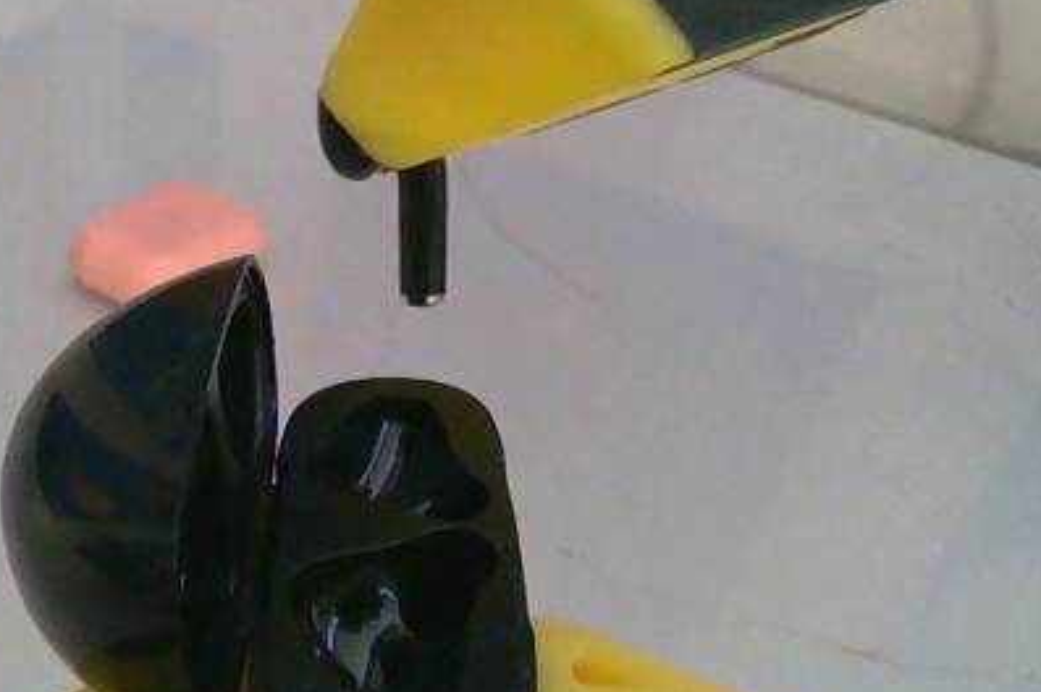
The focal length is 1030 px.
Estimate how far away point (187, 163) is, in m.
0.404
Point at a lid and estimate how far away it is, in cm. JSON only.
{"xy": [145, 436], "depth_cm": 6.8}
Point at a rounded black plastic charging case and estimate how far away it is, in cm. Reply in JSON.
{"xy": [179, 549], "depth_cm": 6.2}
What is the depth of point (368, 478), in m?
0.093
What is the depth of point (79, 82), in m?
0.449
